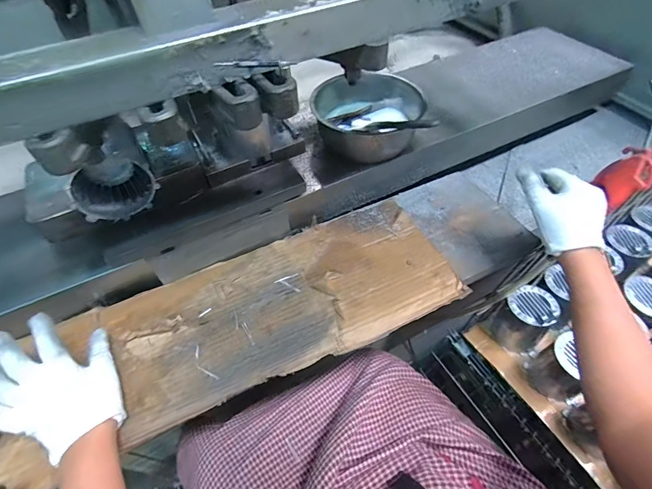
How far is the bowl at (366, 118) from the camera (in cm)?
60.6
